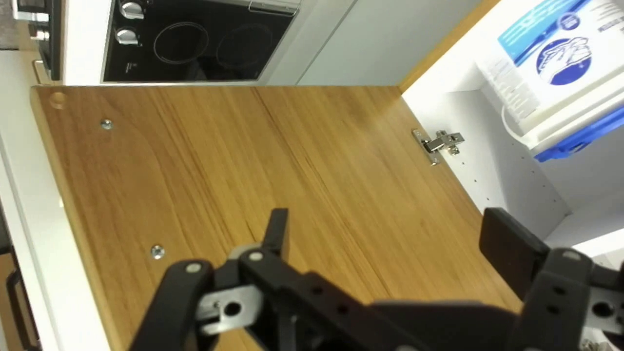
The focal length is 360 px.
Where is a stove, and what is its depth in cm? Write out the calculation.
Position in the image: (195, 44)
Opposite edges: (107, 41), (280, 41)
Size in the image = 280 − 107 = 173 px
Physical size ≈ 49.5 cm
Depth = focal length × physical size / size in the image = 360 × 49.5 / 173 = 103.0 cm
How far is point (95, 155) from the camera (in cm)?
24.2
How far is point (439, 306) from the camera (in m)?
0.095
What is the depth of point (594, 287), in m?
0.109
